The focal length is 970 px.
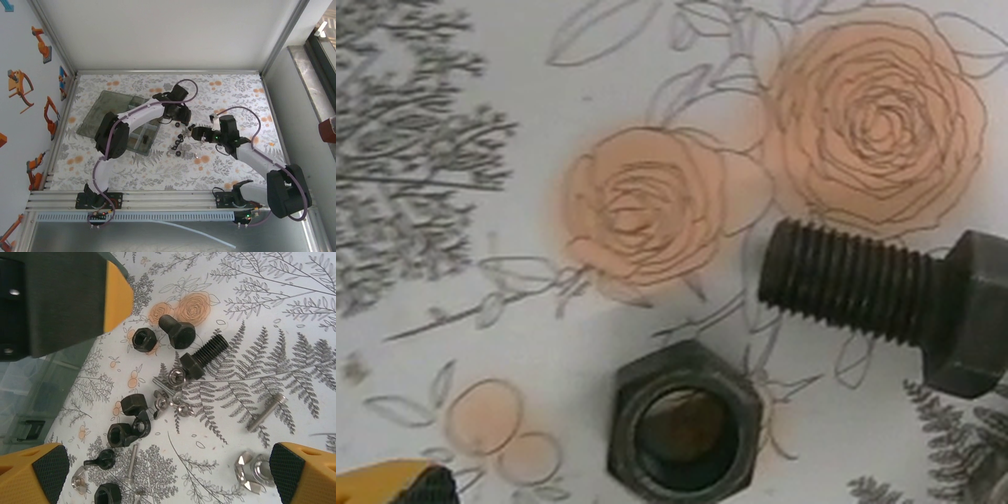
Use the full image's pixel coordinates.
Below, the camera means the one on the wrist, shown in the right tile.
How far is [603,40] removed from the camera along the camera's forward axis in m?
0.157

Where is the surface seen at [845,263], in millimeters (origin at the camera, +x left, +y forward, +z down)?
(-27, 150, 2)

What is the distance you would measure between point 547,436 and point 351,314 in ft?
0.121

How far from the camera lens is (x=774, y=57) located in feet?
0.524

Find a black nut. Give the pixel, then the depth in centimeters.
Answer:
(684, 431), 16.7 centimeters

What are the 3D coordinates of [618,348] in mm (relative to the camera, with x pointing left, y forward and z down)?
(8, 165, 16)

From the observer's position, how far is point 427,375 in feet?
0.534

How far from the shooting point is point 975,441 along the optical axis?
0.172 metres

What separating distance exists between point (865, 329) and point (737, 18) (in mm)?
55

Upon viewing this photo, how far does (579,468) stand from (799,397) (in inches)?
1.51

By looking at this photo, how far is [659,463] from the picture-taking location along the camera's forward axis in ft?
0.532

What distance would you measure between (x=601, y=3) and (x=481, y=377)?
0.209 ft

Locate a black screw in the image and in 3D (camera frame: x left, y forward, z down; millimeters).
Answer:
(891, 294), at (-34, 149, 7)

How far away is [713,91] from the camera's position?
160 millimetres

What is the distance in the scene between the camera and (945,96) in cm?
16.3

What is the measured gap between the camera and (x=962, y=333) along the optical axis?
14.4 cm
